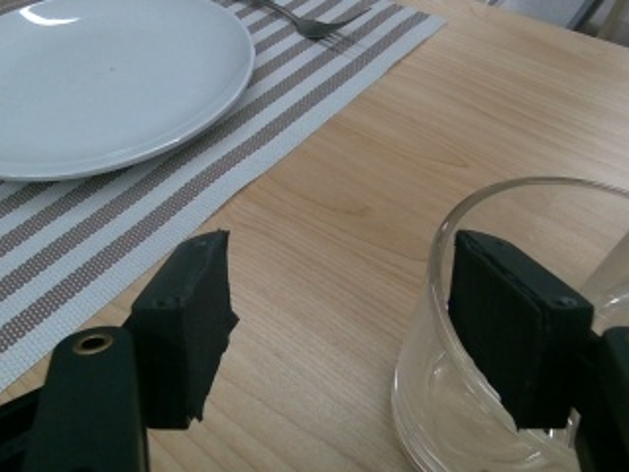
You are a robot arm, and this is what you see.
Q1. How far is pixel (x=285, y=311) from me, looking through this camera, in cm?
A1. 18.2 centimetres

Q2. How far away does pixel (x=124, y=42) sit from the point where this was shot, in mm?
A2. 299 millimetres

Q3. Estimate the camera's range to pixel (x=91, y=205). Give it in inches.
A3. 8.5 inches

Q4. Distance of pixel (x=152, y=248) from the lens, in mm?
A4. 200 millimetres

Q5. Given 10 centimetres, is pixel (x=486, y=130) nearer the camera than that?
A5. no

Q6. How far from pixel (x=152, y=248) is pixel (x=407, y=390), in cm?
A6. 12.9 centimetres

